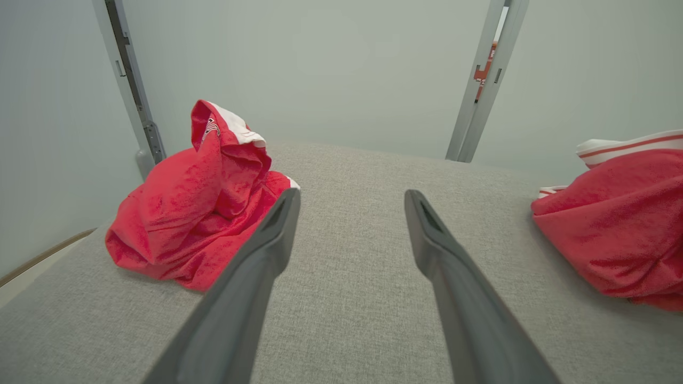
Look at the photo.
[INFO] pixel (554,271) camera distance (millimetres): 248
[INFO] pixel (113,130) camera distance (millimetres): 582
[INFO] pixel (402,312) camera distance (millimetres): 209
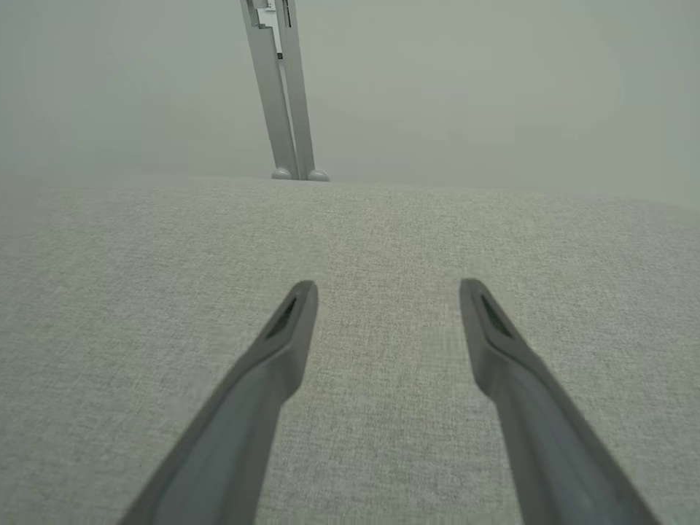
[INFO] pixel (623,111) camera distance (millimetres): 509
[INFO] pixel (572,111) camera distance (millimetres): 525
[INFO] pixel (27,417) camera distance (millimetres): 181
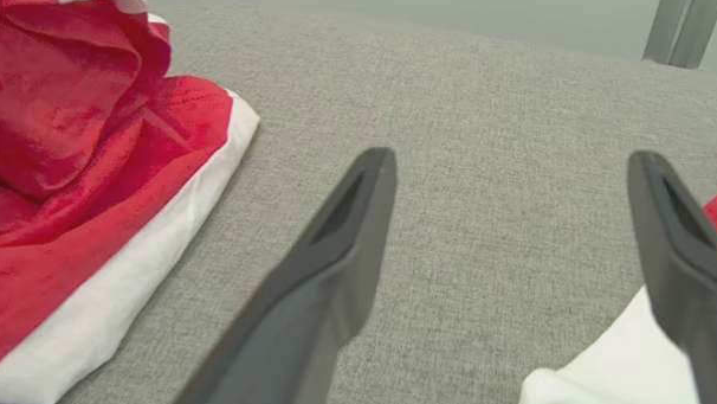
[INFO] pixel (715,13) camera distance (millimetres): 615
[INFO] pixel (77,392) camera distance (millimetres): 214
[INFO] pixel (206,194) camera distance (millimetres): 261
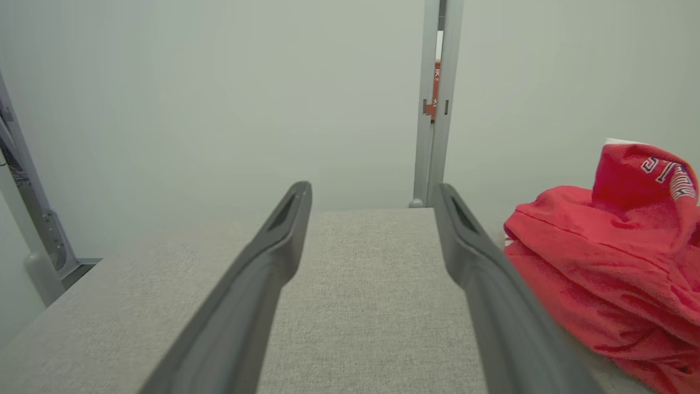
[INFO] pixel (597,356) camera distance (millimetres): 247
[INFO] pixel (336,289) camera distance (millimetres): 326
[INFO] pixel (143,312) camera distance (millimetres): 314
